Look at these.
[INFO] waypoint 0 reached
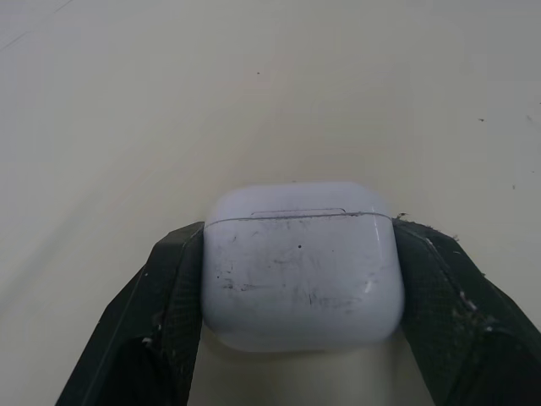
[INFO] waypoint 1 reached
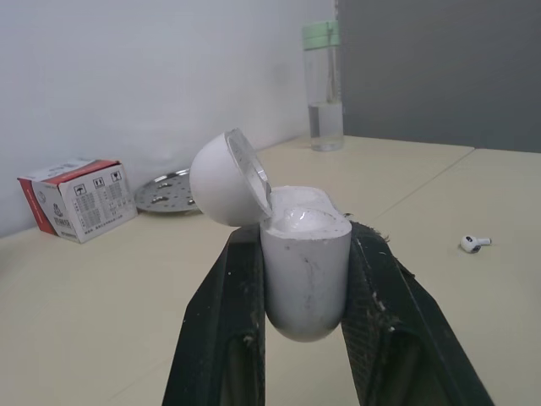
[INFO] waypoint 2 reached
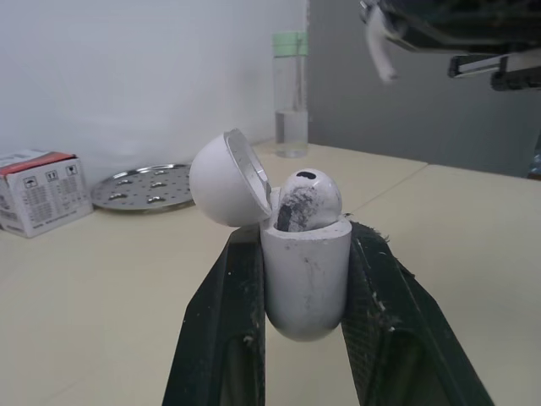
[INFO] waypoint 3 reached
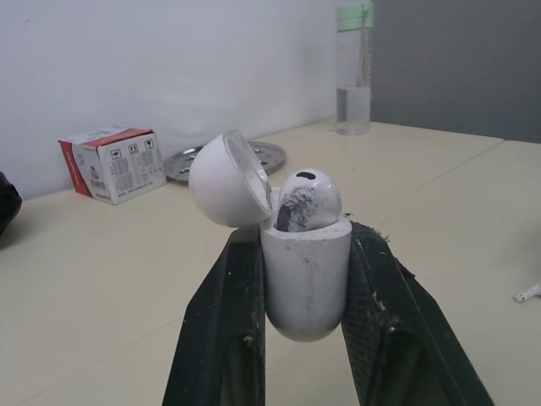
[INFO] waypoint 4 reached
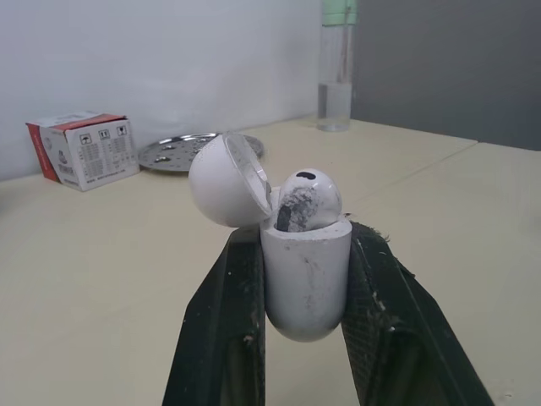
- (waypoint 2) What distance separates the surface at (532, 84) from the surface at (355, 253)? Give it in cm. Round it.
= 12
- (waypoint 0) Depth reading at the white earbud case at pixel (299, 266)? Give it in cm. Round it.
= 8
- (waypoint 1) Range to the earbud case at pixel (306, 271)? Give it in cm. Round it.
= 7
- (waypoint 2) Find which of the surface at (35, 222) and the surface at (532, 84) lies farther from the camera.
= surface at (35, 222)
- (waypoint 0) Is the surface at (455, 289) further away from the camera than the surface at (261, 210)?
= no
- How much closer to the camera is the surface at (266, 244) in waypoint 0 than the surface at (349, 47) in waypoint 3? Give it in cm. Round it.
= 59
